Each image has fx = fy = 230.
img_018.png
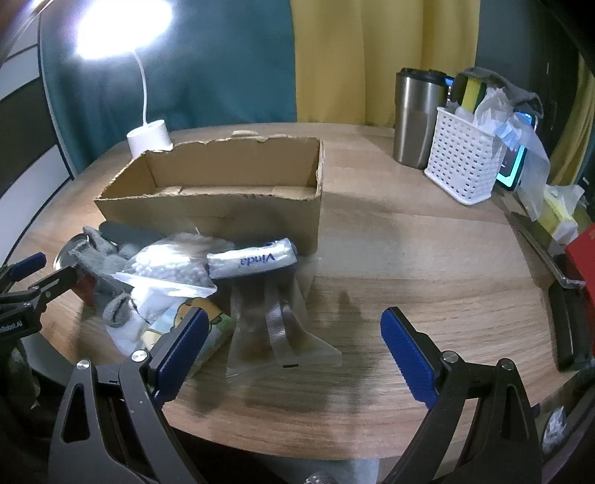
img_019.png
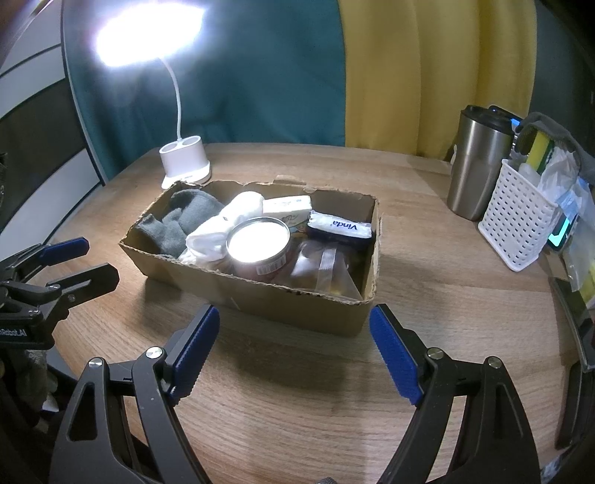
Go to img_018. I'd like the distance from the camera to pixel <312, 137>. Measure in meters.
0.242
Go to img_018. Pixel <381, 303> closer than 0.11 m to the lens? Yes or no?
No
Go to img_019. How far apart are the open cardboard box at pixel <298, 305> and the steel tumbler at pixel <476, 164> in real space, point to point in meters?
0.290
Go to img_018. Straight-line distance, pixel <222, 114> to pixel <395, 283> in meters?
0.550
